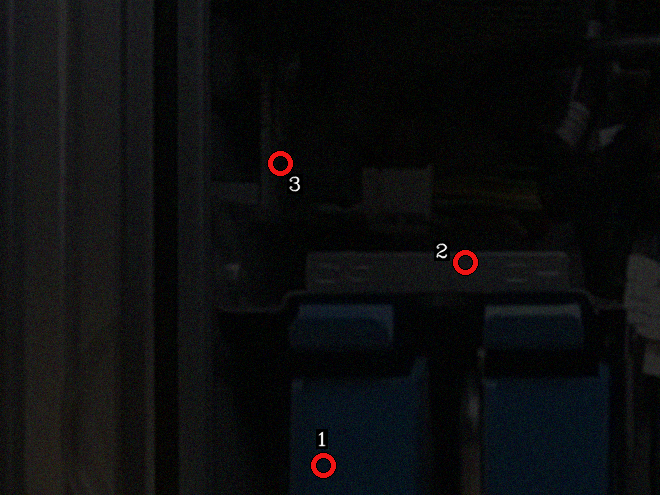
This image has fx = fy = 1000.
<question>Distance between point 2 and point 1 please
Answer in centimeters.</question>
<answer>approx 4.2 cm</answer>
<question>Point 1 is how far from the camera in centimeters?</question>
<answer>17.2 cm.</answer>
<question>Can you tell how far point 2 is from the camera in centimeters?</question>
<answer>Maybe 16.9 cm.</answer>
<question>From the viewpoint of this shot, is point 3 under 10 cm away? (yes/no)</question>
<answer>No.</answer>
